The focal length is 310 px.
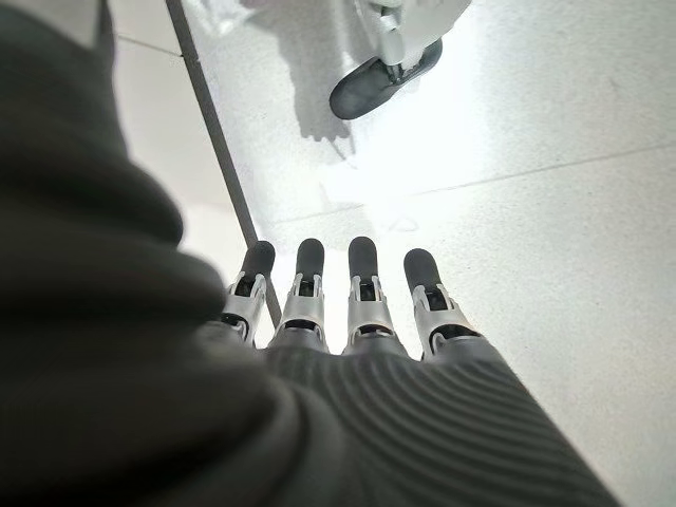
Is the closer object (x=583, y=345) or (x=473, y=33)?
(x=473, y=33)

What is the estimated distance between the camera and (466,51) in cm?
46.4

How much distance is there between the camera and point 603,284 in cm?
55.5

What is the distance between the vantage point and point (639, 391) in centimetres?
60.1

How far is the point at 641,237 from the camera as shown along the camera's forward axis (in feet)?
1.687

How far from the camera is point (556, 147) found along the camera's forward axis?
0.492 metres

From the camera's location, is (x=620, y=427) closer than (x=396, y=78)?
No

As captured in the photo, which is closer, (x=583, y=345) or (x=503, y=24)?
(x=503, y=24)

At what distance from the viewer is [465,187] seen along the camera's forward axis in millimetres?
538

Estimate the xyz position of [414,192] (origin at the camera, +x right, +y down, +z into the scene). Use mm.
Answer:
(185, -112, 552)

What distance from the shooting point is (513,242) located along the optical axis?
0.558 meters

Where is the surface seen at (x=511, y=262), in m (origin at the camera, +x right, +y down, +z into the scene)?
(0.368, 0.011, 0.571)

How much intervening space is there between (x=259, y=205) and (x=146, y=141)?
0.247m

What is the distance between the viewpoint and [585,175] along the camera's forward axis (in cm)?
49.9

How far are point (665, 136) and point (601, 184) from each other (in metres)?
0.103

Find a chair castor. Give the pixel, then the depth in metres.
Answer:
(386, 78), 0.465 metres

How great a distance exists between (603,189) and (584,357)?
0.326 m

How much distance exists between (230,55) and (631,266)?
2.510 feet
